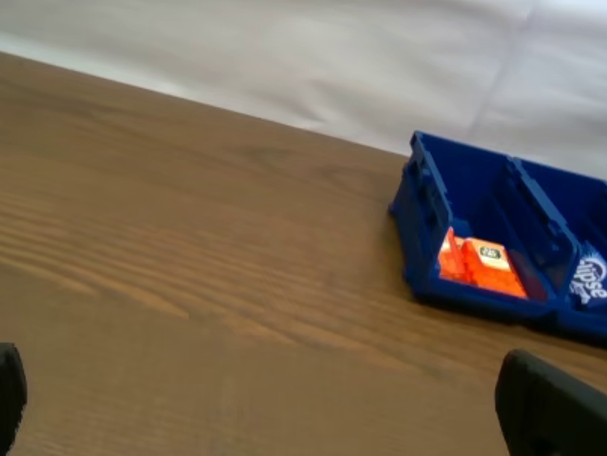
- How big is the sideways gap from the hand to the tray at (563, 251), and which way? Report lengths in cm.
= 21.3 right
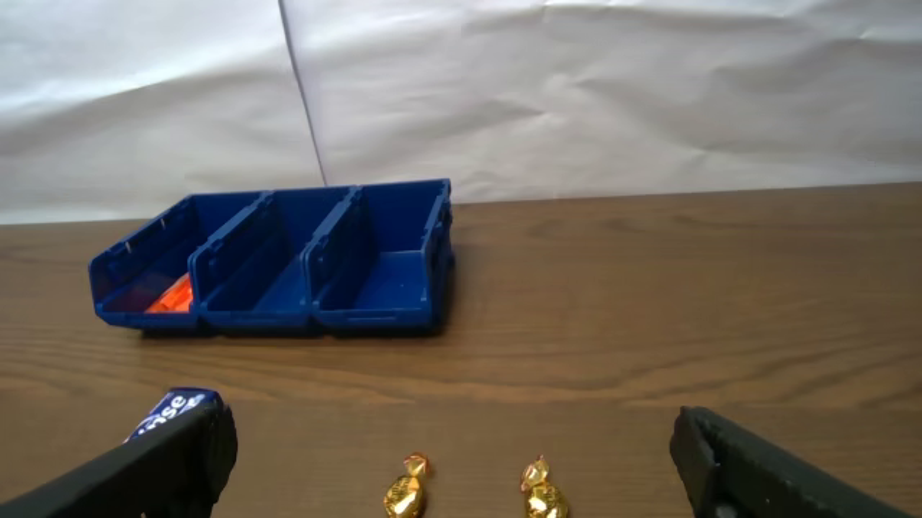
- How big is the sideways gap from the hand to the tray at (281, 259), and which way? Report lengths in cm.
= 19.4 left
